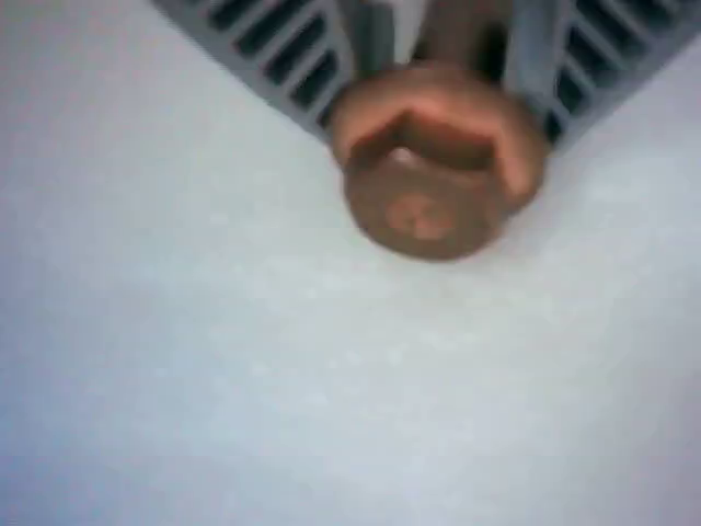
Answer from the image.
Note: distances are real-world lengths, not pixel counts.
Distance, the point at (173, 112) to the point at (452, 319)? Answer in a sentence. The point at (173, 112) and the point at (452, 319) are 9.4 cm apart.
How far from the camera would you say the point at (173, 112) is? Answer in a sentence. The distance from the camera to the point at (173, 112) comes out to 11.0 cm.
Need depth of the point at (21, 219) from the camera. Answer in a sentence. Measured from the camera, the point at (21, 219) is 11.6 cm away.
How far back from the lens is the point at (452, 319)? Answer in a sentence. Looking through the camera, the point at (452, 319) is about 14.7 cm away.
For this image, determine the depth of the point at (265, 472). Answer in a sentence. Looking through the camera, the point at (265, 472) is about 16.6 cm away.
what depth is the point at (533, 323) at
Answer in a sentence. The point at (533, 323) appears at a camera distance of 15.2 cm.
